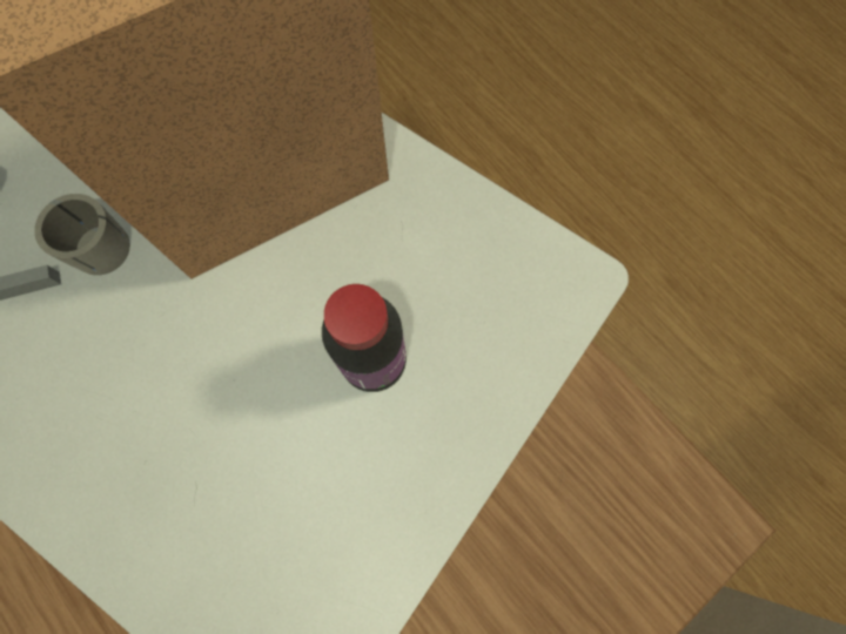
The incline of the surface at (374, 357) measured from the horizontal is 68°.
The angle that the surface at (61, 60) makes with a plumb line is 0°.
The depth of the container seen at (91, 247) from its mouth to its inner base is 3.5 centimeters.
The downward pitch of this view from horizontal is 74°.
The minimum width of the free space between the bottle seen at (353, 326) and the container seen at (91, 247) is 15.9 centimeters.
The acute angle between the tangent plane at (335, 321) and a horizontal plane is 0°.
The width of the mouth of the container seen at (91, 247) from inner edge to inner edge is 3.5 centimeters.
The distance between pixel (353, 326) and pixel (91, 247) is 19.7 centimeters.
